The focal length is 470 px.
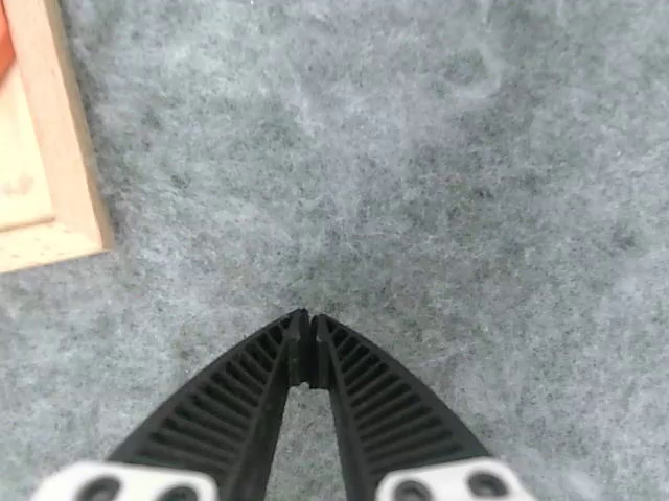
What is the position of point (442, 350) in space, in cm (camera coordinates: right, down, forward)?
(2.9, 2.9, 13.9)

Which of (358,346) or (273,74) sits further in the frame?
(273,74)

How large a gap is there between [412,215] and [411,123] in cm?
2.7

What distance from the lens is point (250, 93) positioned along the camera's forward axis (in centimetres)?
13.2

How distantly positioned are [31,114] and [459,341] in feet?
0.433

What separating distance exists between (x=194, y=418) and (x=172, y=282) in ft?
0.168

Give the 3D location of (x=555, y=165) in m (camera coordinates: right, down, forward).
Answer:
(0.063, -0.026, 0.142)

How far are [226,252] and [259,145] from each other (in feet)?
0.103

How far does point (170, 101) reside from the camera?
130 mm

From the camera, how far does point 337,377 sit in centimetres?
10.2

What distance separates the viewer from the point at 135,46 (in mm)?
128

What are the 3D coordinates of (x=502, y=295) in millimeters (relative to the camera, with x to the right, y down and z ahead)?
(47, 13, 141)

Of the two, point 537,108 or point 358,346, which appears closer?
point 358,346

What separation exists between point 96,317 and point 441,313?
0.317 feet

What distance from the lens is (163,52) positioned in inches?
5.09

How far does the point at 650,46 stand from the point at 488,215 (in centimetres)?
7.4

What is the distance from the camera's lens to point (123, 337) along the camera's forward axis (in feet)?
0.426

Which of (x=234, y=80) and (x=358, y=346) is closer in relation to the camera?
(x=358, y=346)

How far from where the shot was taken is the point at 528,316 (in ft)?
0.465

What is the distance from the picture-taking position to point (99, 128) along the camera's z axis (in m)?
0.128

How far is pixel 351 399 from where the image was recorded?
9.5 cm
